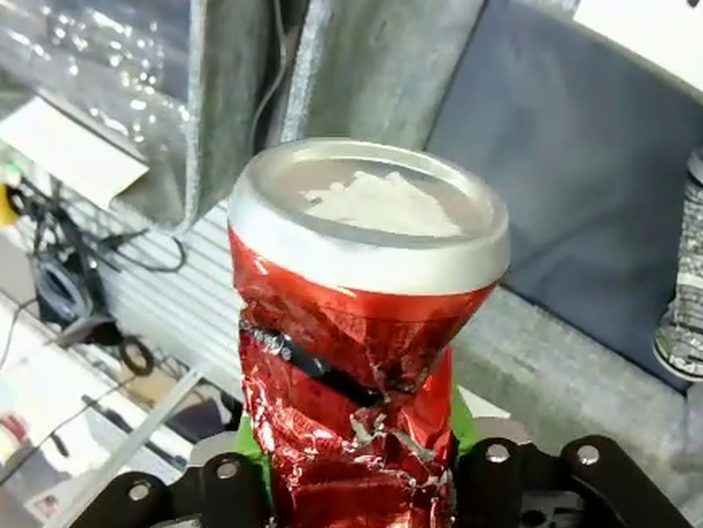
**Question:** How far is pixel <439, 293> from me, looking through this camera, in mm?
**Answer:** Roughly 96 millimetres.

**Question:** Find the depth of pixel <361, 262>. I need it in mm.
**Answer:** Roughly 94 millimetres.

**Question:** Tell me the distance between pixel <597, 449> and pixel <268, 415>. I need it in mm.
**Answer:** Roughly 64 millimetres.

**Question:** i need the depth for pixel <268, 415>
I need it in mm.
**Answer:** Roughly 107 millimetres.

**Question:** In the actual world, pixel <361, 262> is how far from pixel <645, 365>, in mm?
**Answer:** Roughly 249 millimetres.

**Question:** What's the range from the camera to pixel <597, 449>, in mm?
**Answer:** Roughly 105 millimetres.

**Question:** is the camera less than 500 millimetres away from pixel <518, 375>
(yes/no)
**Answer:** Yes.

